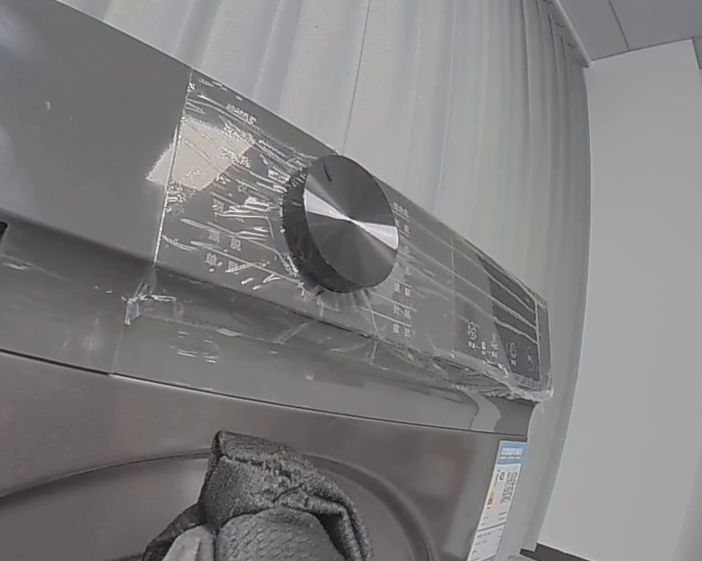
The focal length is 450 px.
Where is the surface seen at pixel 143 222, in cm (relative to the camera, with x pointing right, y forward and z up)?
(-6.9, 14.2, 2.0)

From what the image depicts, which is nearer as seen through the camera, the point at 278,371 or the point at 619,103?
the point at 278,371

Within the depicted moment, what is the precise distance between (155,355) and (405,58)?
1.269 metres

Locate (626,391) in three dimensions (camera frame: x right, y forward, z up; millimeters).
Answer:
(1391, 2154, -524)

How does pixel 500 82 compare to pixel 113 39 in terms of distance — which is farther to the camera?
pixel 500 82

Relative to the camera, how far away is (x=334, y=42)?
40.20 inches

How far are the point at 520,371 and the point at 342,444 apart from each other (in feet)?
0.646

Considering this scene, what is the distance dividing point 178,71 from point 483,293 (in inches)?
9.94

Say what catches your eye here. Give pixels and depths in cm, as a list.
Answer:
- cloth (272, 551): 7.3 cm

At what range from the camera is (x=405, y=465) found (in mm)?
272

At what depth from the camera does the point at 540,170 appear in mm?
1932

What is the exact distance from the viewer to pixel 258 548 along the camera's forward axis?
73 millimetres

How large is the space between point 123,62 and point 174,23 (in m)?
0.720

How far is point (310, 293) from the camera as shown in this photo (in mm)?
198

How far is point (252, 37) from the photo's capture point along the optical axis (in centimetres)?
84.7

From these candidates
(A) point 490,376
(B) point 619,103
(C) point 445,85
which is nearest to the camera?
(A) point 490,376

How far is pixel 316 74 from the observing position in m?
0.972

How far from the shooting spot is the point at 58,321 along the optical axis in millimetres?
126
